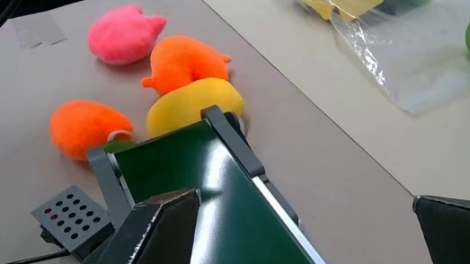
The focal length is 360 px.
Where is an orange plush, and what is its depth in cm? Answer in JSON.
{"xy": [83, 125], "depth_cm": 32.4}
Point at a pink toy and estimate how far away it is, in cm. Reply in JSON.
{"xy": [122, 36], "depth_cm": 43.3}
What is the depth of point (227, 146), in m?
0.280
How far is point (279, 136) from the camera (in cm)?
38.2
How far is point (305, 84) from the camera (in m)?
0.442
